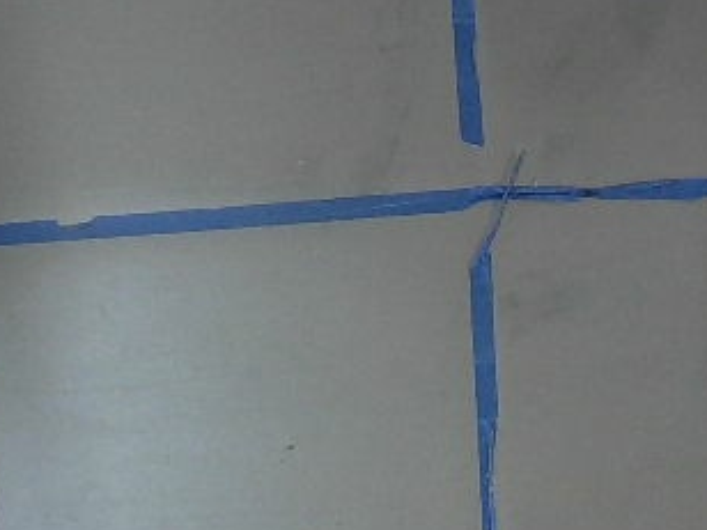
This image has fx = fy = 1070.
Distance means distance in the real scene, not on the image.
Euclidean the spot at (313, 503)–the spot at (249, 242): 12.6 centimeters
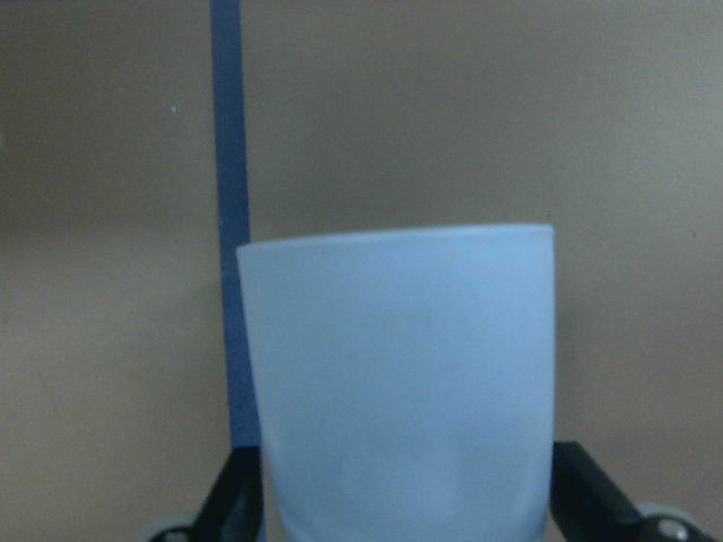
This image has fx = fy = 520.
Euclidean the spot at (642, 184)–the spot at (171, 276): 16.5 centimeters
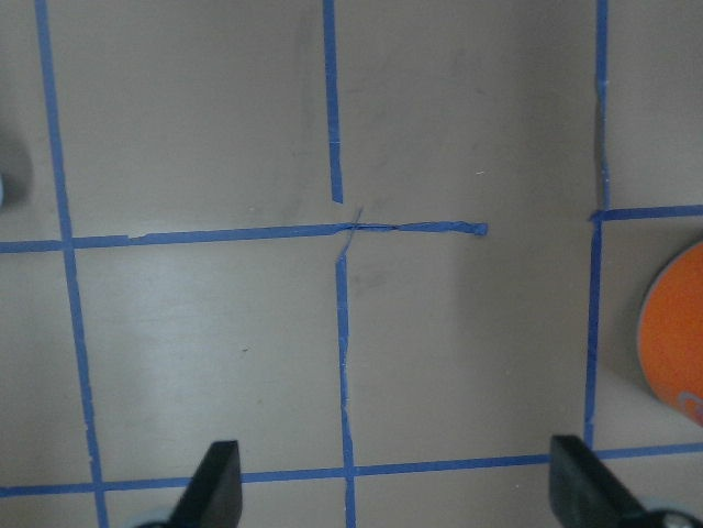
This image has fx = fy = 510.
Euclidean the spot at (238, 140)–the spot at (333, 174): 8.7 centimeters
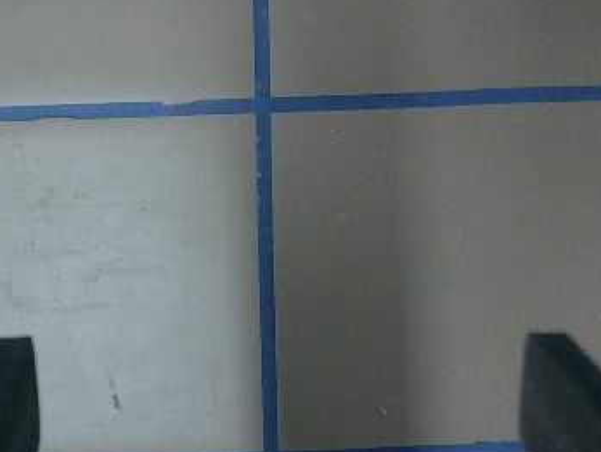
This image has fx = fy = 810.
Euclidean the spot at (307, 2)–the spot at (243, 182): 12.0 centimeters
